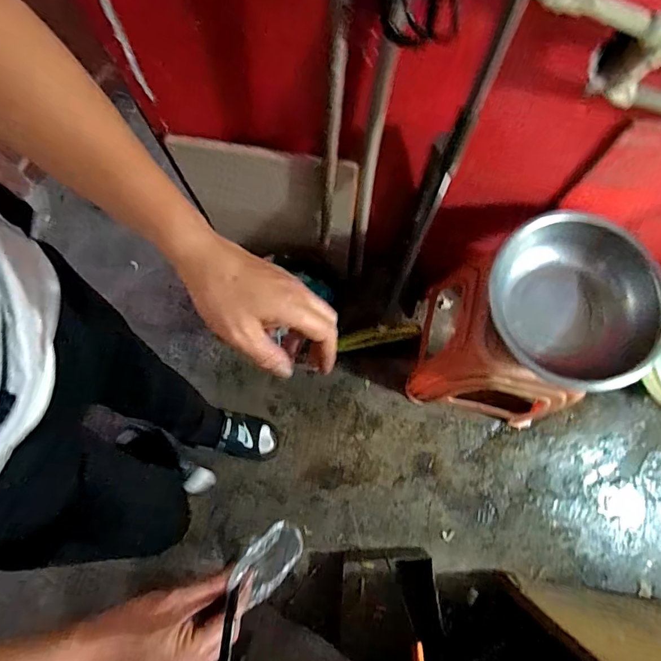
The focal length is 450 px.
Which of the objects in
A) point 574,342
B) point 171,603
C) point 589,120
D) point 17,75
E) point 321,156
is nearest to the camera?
point 17,75

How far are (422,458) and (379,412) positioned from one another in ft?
0.598

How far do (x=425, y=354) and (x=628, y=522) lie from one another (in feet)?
2.402

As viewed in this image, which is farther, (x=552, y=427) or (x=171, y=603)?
(x=552, y=427)

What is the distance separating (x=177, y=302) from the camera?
1.385 m

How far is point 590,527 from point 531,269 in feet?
2.690

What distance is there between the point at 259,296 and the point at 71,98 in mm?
181

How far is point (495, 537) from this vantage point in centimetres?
121.4

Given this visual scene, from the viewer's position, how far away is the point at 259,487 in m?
1.265

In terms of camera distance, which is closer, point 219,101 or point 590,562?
point 219,101

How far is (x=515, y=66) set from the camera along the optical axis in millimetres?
620

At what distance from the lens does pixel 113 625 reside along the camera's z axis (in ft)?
1.246

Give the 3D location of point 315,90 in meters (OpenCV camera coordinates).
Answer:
(-0.022, -0.369, 0.694)

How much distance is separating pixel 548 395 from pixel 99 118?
3.020 feet

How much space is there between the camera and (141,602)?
397 mm

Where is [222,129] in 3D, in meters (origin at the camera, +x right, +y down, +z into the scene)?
(-0.185, -0.345, 0.778)

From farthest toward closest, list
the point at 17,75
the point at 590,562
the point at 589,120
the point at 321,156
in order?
the point at 590,562
the point at 321,156
the point at 589,120
the point at 17,75

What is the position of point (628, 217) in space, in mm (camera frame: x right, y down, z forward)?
(649, -245, 958)

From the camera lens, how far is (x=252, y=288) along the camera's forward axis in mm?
354

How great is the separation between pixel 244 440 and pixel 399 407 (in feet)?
1.493

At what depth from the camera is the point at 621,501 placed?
1236 mm

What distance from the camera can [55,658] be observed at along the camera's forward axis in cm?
35.6

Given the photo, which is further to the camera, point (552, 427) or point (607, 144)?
point (552, 427)
